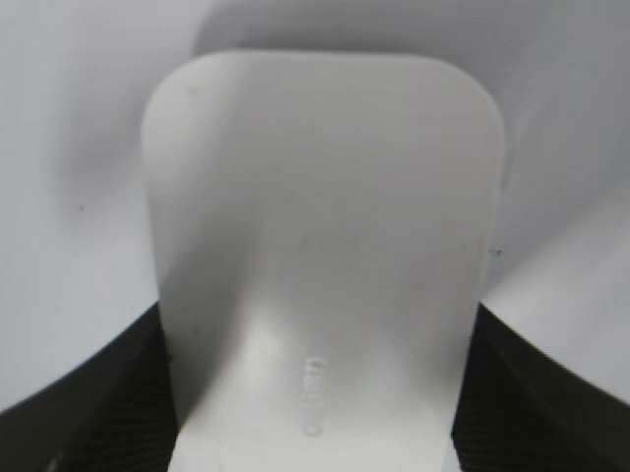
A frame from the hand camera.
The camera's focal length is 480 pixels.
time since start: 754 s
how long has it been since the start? it's been 754 seconds since the start.
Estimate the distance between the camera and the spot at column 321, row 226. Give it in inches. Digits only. 3.4
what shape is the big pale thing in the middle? rectangle with rounded corners
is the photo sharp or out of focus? blurry, out of focus
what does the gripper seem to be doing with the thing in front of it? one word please grasping
